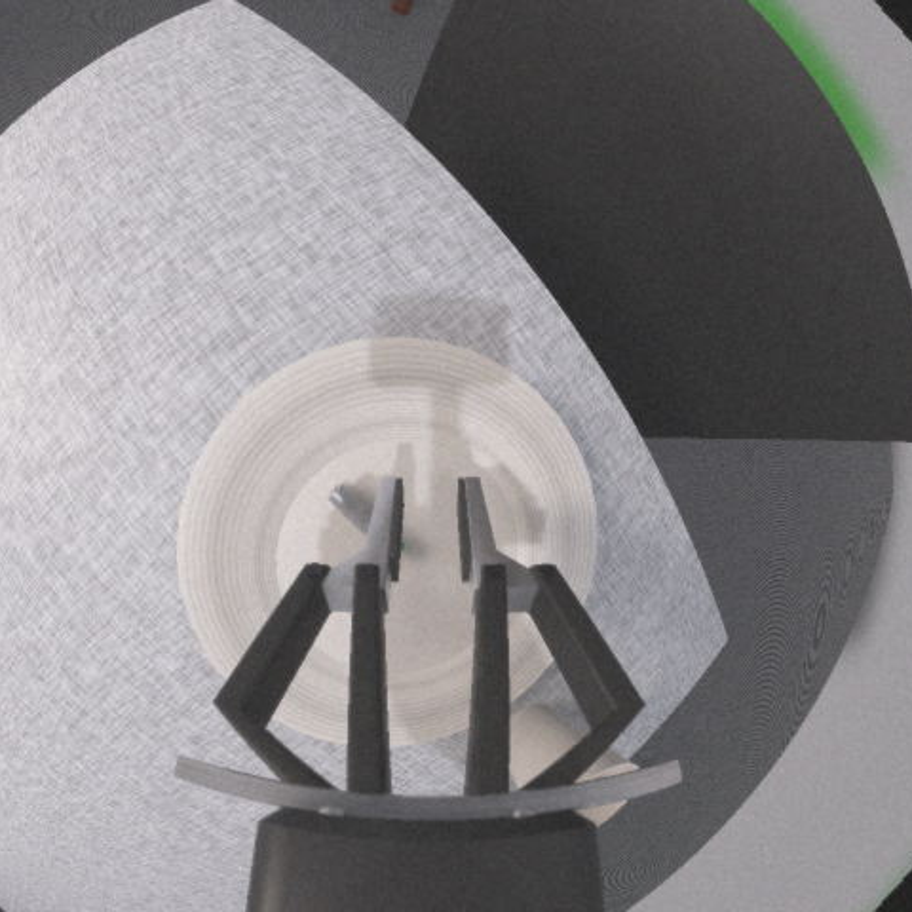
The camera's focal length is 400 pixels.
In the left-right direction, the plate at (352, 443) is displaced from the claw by 3.8 cm to the left.
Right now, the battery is 5.3 cm from the gripper tips.
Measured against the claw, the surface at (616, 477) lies right.
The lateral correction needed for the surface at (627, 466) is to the right.
